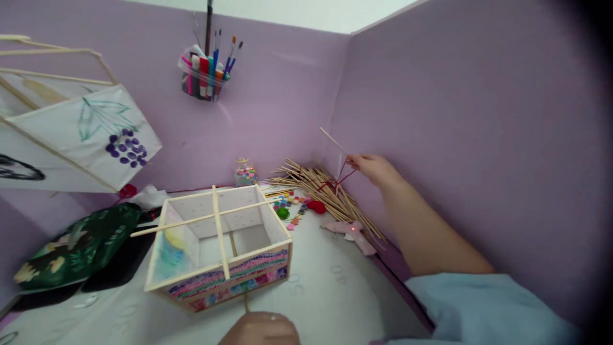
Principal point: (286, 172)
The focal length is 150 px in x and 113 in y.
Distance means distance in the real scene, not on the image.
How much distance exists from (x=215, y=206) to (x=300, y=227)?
0.27 m

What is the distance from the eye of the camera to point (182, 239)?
0.30 meters

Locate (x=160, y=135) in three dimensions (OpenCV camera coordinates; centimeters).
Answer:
(-41.1, -16.0, 48.9)

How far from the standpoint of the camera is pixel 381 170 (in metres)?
0.30

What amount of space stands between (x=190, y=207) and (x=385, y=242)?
1.640 ft

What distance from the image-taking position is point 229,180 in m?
0.56

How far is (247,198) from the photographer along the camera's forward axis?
0.36m

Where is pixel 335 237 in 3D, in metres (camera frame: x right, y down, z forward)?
(0.133, 0.235, 0.411)

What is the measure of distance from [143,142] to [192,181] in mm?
253

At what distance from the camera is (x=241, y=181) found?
530 mm

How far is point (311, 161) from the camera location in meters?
0.63

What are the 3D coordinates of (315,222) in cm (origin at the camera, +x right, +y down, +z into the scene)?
(8.5, 20.0, 45.4)

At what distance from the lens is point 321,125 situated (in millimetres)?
543

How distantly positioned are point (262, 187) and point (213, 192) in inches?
12.67

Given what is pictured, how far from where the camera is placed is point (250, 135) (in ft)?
1.69

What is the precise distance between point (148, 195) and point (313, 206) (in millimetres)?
577

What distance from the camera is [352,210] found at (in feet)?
1.60

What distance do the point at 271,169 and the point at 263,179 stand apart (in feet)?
0.22
